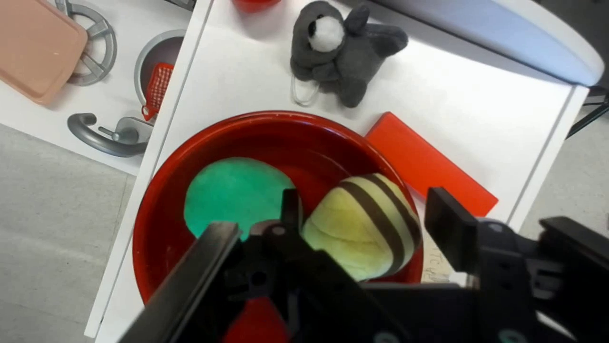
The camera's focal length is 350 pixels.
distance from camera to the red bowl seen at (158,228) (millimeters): 196
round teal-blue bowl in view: nope
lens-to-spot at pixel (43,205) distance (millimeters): 1103
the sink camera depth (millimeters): 605
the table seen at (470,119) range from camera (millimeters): 234
